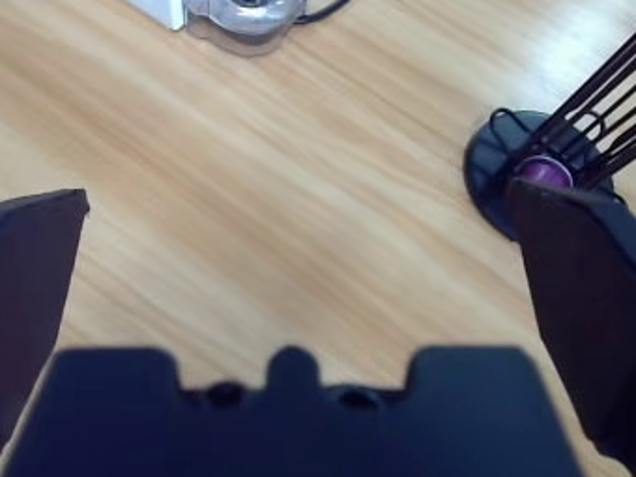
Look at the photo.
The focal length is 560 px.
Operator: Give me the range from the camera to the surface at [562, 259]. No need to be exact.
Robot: 0.10 m
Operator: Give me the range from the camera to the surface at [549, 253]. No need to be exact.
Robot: 0.11 m
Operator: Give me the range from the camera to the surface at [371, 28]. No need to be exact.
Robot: 0.44 m
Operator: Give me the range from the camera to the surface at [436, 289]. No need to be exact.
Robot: 0.37 m
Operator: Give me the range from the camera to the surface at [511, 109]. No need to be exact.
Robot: 0.43 m
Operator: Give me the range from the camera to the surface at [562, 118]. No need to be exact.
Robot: 0.38 m
